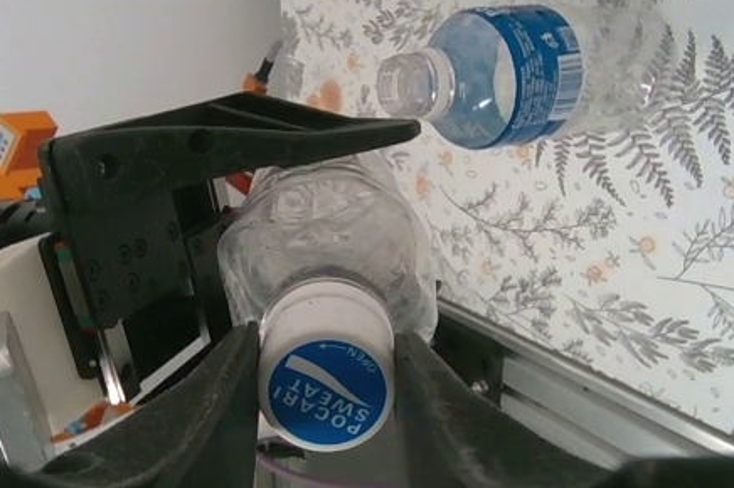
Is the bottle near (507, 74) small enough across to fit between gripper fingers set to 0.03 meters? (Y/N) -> N
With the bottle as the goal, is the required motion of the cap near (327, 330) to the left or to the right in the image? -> right
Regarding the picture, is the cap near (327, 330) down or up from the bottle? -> down
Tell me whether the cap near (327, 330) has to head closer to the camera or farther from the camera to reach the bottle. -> farther
